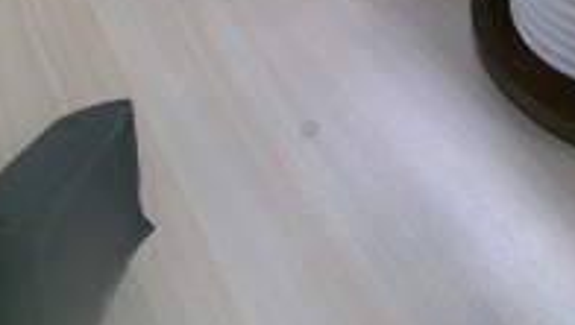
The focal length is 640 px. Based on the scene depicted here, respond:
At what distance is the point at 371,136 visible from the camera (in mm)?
186

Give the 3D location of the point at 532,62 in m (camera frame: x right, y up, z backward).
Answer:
(0.067, 0.027, -0.169)

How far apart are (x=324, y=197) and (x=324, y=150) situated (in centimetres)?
1.6

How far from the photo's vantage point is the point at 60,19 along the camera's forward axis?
259 mm

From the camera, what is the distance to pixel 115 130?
0.088 m

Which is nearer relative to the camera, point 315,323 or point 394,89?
point 315,323

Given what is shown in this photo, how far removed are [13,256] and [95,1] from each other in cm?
21.3

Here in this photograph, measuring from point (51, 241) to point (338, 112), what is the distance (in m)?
0.133

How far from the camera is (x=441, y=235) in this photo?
165 millimetres

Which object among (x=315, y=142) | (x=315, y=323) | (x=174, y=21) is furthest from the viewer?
(x=174, y=21)

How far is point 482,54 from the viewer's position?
18.0 centimetres

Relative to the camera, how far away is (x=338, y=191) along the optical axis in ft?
0.591

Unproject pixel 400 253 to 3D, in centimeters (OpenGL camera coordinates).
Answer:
(2.9, -2.3, -16.6)

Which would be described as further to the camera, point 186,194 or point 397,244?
point 186,194

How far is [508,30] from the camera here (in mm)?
177

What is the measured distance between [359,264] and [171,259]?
54 millimetres

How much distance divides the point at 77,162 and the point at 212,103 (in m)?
0.133

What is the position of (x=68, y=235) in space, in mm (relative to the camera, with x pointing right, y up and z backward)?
(-25, -8, -74)

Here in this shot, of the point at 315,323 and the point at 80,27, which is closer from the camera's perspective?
the point at 315,323

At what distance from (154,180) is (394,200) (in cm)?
7.6

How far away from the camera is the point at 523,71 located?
169 mm

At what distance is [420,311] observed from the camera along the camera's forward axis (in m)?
0.157

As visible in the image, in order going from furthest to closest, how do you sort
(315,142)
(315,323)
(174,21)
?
(174,21), (315,142), (315,323)
